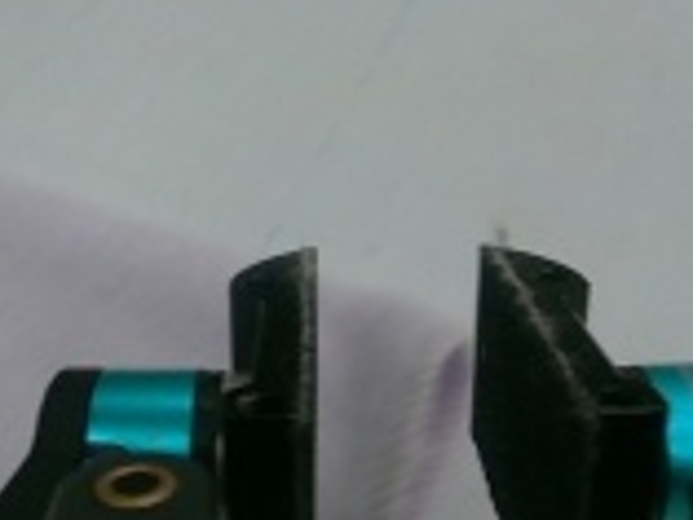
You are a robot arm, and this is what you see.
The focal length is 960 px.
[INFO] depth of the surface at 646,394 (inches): 3.0
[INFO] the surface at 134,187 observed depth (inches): 7.4
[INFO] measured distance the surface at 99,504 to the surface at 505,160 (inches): 5.4
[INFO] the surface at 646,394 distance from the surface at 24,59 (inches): 7.0
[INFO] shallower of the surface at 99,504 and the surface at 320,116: surface at 99,504
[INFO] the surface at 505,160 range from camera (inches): 7.5
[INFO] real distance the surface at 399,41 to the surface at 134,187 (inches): 2.7
